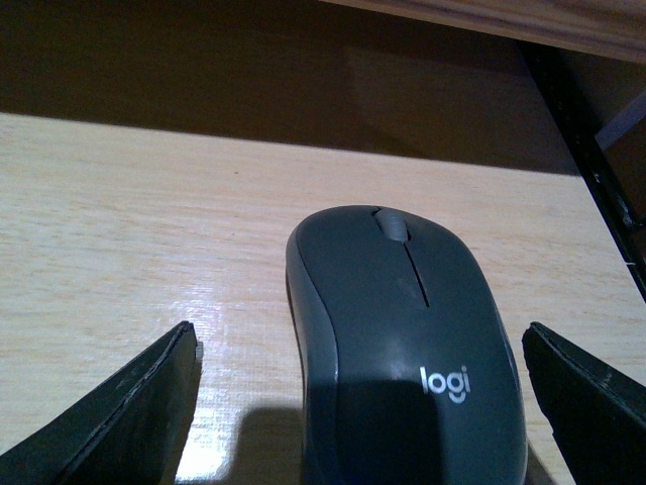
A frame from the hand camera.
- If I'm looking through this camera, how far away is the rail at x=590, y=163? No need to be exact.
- 0.19 meters
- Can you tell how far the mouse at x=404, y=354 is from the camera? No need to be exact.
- 0.09 meters
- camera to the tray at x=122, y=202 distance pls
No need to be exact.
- 0.14 meters
